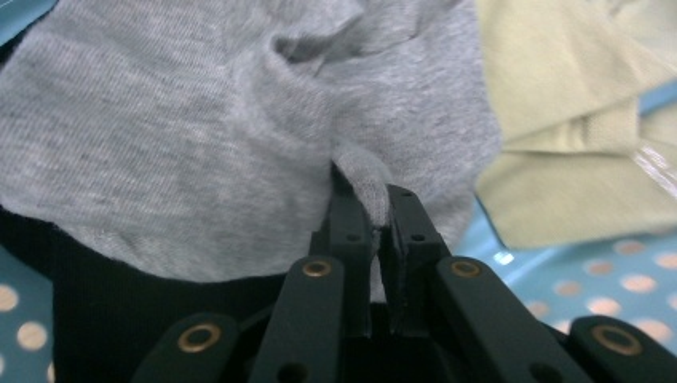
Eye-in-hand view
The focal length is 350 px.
the surface at (465, 61) camera range (centimetres) = 11.1
the surface at (192, 138) z-depth (centimetres) = 9.3
the surface at (122, 315) vs the surface at (32, 37) farther = surface at (122, 315)
range to the surface at (612, 91) (centimetres) = 13.0
the surface at (620, 126) rearward offset from the surface at (214, 107) (centimetres) = 3.8
the surface at (122, 315) → the surface at (612, 91) length (centimetres) = 19.2
